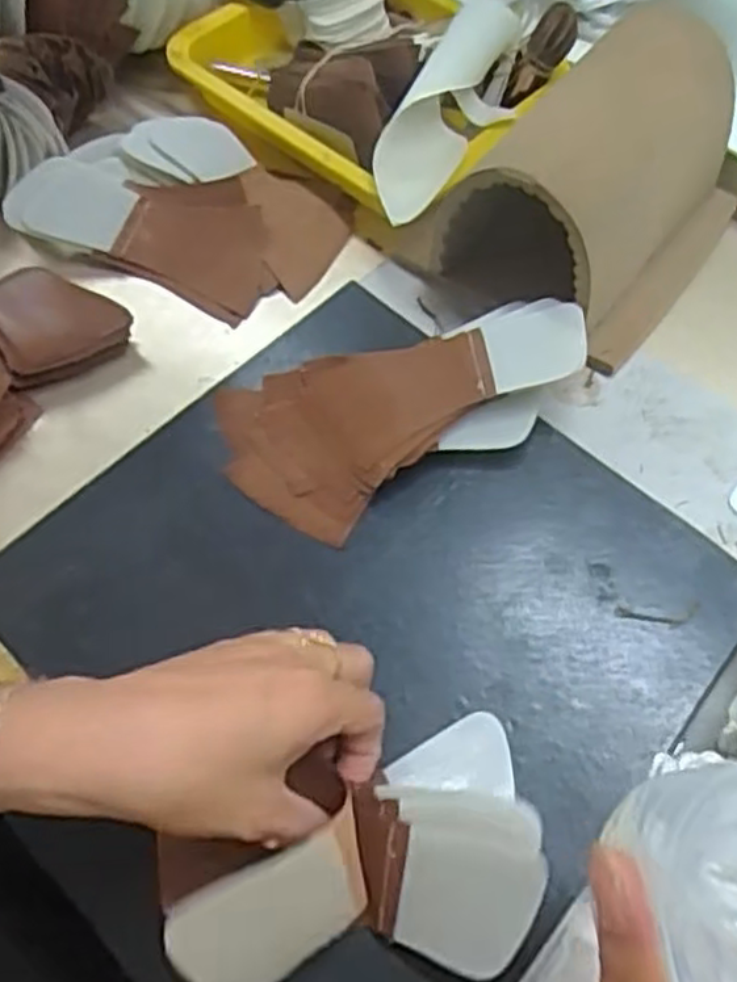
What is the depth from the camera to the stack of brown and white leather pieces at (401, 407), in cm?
47.6
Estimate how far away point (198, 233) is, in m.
0.567
